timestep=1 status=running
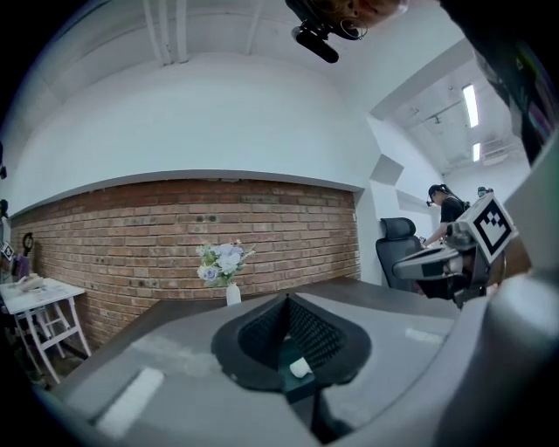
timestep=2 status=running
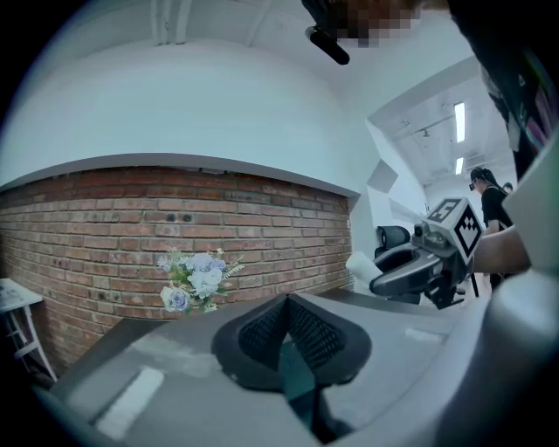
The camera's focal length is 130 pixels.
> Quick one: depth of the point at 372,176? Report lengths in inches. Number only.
31
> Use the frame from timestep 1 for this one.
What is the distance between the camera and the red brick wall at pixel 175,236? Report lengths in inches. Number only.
23
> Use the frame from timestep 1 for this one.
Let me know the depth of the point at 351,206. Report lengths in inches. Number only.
39
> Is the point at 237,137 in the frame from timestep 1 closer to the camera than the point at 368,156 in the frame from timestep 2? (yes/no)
yes
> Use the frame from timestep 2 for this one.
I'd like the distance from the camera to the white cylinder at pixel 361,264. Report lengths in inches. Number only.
6
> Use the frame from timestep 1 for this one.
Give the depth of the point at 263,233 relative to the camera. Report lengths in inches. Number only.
29
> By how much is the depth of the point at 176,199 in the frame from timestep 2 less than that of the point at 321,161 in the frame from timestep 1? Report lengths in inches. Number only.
12
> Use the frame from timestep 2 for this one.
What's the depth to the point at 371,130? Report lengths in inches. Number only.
30
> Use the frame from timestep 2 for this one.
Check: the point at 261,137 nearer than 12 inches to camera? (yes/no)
no
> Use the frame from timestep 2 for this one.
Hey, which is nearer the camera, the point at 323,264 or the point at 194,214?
point at 194,214
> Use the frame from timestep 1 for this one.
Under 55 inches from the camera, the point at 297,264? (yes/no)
yes
